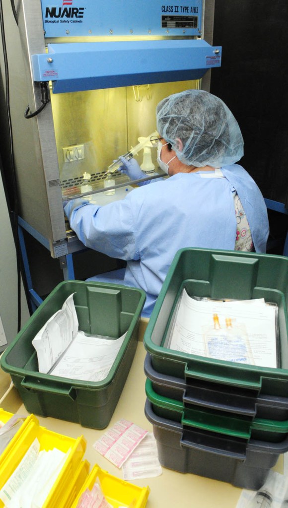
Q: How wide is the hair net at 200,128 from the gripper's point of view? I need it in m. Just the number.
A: 0.248
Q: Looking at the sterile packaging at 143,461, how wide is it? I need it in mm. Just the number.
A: 104
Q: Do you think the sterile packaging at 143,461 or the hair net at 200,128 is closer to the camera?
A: sterile packaging
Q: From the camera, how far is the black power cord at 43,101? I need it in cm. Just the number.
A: 147.7
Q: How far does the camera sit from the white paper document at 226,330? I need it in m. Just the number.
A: 1.149
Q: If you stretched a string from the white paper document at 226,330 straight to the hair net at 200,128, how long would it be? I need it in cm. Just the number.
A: 78.5
